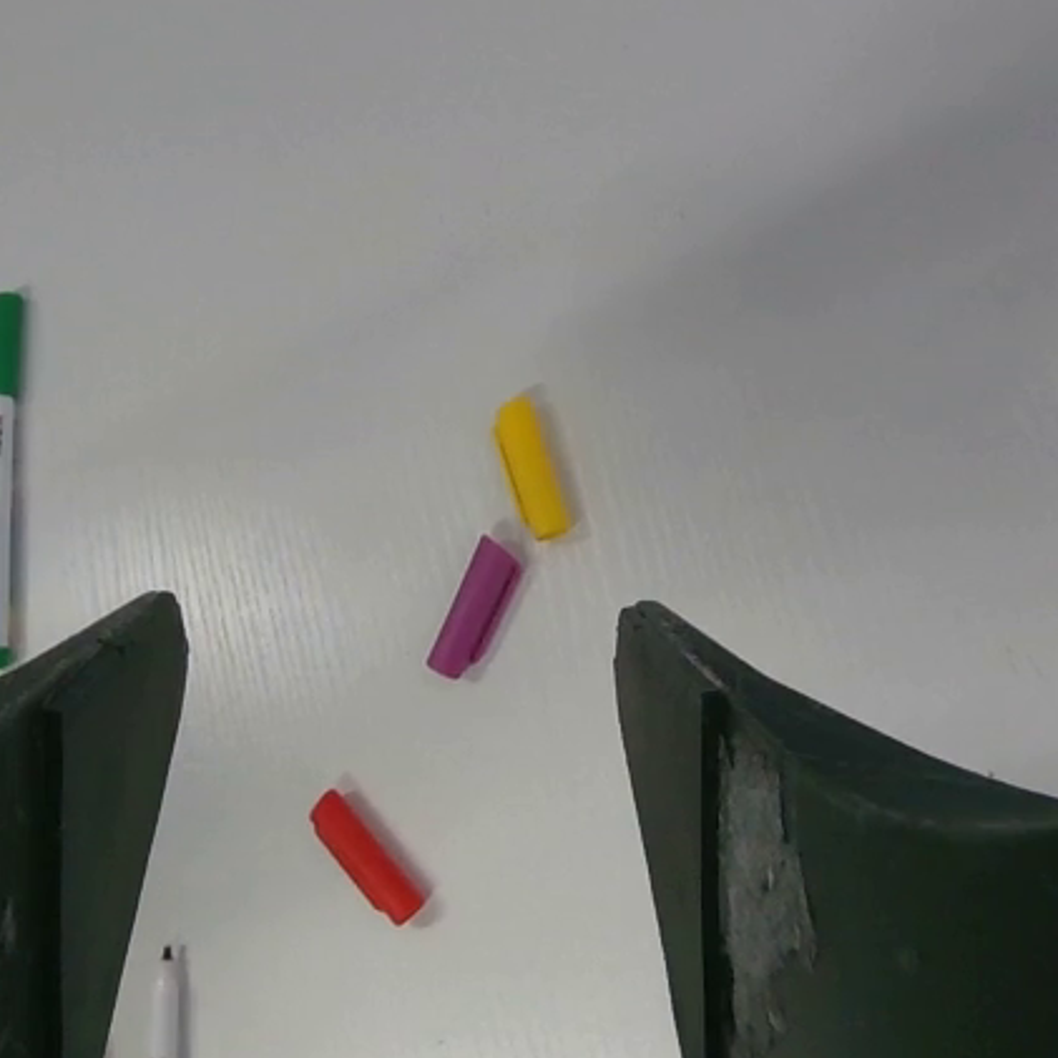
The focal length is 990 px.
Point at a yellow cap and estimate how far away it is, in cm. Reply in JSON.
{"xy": [529, 463], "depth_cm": 28.6}
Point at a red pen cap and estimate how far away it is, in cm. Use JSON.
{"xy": [365, 860], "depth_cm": 28.2}
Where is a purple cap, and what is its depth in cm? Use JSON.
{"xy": [496, 569], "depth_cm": 28.4}
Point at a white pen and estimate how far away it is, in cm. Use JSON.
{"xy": [164, 991], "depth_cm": 29.8}
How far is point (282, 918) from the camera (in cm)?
29.5
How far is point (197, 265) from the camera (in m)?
0.350
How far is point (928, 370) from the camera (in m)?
0.261
